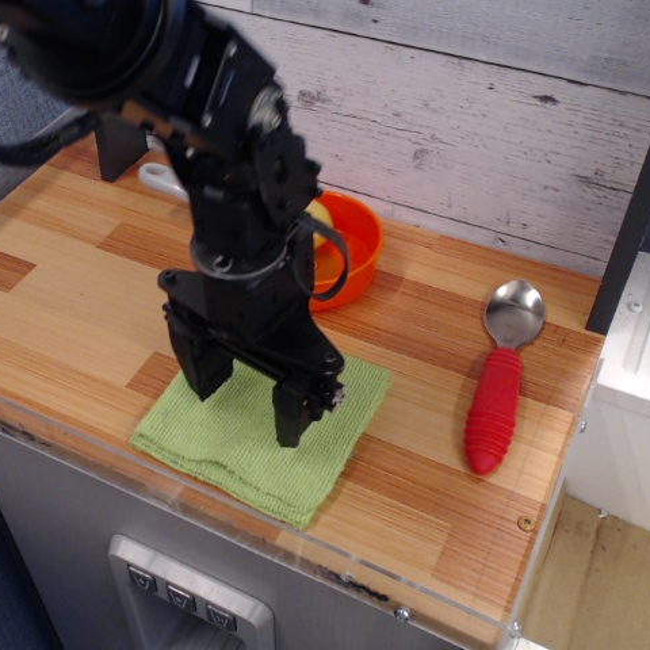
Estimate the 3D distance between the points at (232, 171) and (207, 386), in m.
0.14
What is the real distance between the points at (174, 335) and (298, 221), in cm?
9.0
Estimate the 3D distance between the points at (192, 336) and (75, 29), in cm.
21.4
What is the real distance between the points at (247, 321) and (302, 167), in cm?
7.2
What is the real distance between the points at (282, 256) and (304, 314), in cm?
4.3
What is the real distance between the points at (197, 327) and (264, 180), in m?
0.12
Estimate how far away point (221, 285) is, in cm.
34.6
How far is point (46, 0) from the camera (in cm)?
18.1
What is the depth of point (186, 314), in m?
0.39
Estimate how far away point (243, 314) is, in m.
0.35
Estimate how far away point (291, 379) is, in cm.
36.3
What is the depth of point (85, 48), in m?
0.20
